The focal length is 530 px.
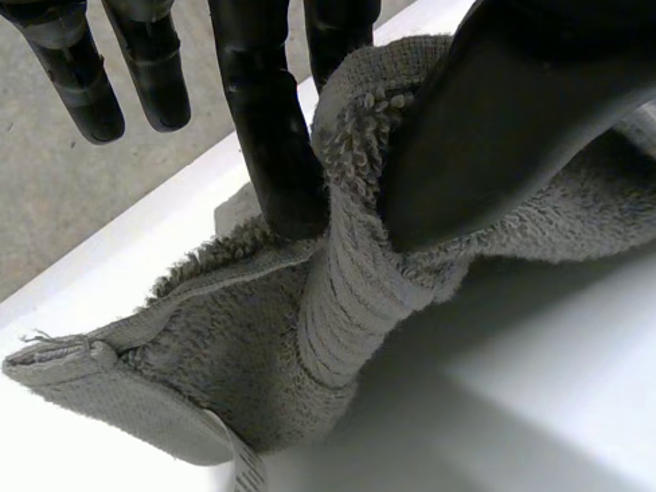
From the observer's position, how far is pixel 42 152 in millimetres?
626

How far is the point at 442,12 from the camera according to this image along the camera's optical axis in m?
0.70

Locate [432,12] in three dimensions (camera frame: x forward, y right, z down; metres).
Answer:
(0.721, 0.139, -0.310)

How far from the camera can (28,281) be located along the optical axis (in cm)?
64.3

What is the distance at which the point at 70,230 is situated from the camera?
0.66 metres

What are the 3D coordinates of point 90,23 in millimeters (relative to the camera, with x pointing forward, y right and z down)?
(625, -277, -259)

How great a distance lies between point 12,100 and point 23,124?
27mm

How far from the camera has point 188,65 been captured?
2.256 ft

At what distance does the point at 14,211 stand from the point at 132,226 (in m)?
0.15

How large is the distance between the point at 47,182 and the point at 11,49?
149 mm

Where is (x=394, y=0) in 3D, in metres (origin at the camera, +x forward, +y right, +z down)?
(0.811, 0.100, -0.367)

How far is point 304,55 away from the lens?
2.489 ft

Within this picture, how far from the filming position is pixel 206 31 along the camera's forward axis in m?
0.69

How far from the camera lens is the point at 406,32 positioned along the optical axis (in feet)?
2.33

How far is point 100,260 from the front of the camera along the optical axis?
0.56 meters
